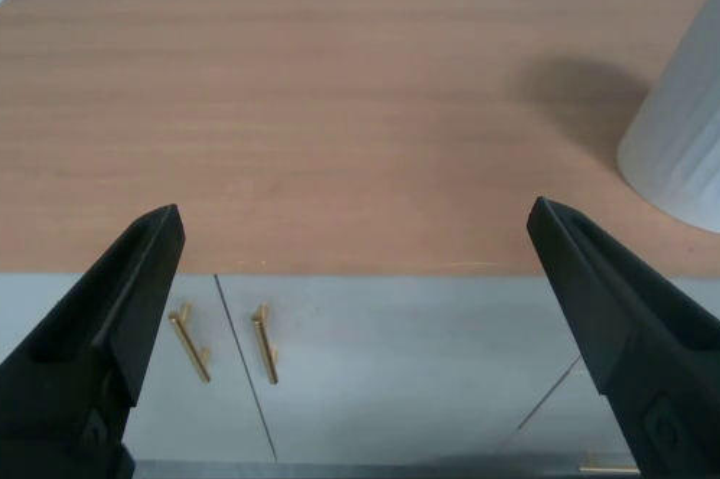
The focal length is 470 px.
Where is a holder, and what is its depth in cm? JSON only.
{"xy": [714, 132], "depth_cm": 38.2}
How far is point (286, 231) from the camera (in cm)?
42.9
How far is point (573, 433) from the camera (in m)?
0.857
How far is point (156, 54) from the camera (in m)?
0.631
